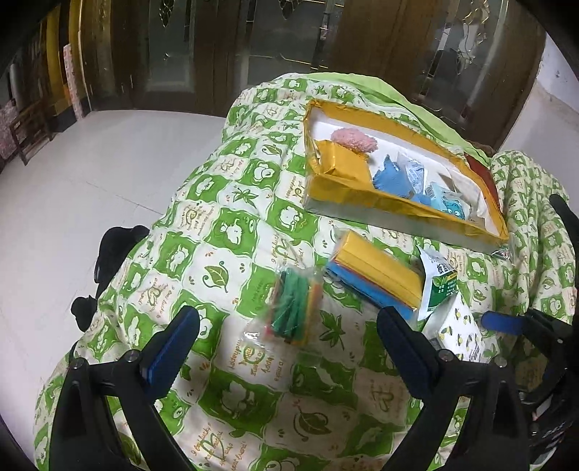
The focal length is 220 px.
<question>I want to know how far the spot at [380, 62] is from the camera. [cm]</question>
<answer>Roughly 70.2 cm.</answer>
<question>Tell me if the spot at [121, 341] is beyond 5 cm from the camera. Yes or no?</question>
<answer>Yes.</answer>
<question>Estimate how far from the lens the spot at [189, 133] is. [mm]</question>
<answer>It's roughly 1038 mm from the lens.</answer>
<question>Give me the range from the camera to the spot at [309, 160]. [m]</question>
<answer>Estimated at 0.169 m.</answer>
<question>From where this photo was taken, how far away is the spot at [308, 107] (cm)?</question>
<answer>The camera is 24.5 cm from the spot at [308, 107].</answer>
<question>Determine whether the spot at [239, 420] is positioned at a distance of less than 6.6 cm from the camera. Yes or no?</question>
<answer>No.</answer>
